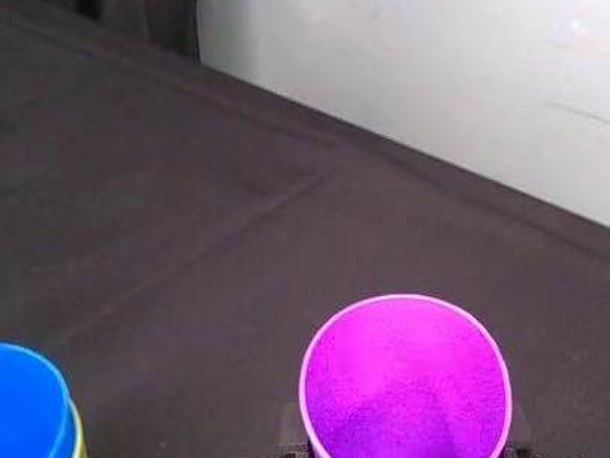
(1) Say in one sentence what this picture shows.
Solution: A bright purple cup and a blue cup sit at the bottom of the view, in front of a dark cloth surface and a pale wall or panel.
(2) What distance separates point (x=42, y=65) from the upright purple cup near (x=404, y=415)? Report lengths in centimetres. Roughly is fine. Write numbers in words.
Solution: Fifty-three centimetres.
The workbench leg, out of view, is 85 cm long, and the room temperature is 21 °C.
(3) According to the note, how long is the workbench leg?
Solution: The workbench leg is 85 cm long.
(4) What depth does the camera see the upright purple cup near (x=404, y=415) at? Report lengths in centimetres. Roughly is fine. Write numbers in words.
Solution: Twenty centimetres.
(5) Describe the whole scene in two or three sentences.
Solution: A dark, slightly creased cloth covers most of the view, with a whitish wall or panel at the upper right. A vivid purple or magenta cup is at the bottom, right of centre, cut off by the edge of the photo. At the lower left is part of a blue cup with a yellowish edge showing beside it.
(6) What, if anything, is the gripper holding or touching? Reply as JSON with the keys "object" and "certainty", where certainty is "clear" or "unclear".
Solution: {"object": "purple cup", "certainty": "unclear"}
